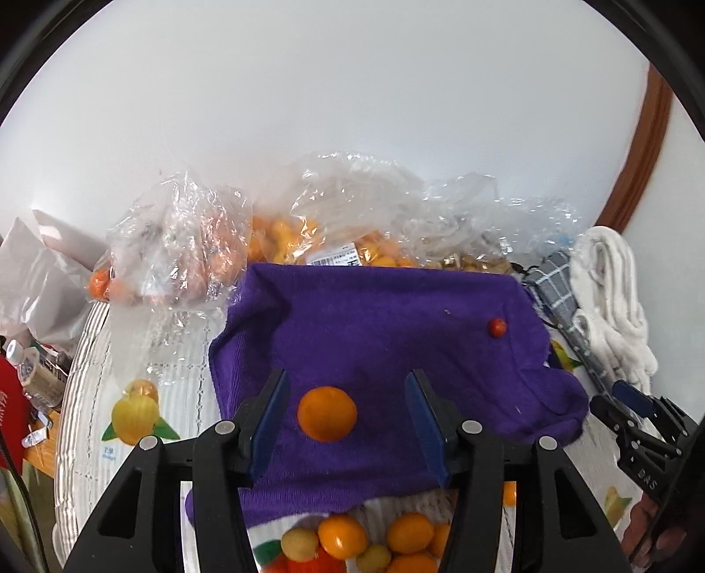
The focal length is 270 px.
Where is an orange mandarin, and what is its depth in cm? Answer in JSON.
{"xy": [327, 413], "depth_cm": 17.3}
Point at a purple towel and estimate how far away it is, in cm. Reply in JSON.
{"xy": [378, 334], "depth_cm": 26.5}
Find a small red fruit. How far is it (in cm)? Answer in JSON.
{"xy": [498, 327], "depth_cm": 27.4}
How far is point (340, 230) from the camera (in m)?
0.287
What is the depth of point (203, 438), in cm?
6.6
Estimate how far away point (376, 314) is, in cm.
28.1
